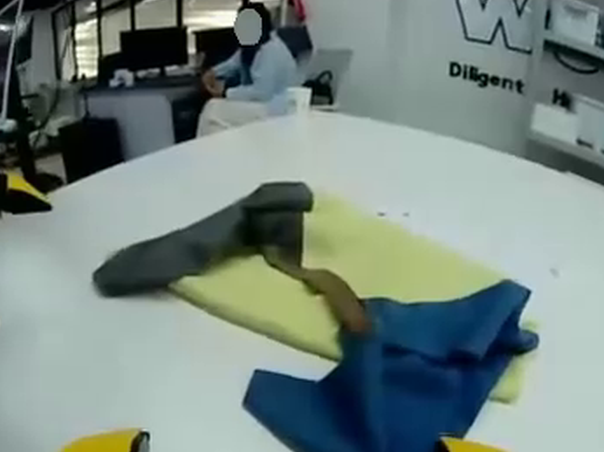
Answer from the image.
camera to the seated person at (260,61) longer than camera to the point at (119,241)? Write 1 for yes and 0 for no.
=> 1
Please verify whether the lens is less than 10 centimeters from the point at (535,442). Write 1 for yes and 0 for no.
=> 0
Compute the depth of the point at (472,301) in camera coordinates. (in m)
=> It's about 0.258 meters away.
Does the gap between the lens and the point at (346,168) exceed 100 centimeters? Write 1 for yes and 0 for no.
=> 0
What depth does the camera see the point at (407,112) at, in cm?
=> I'd say 251.4 centimeters.
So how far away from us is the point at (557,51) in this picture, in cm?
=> 177.7 centimeters, roughly.
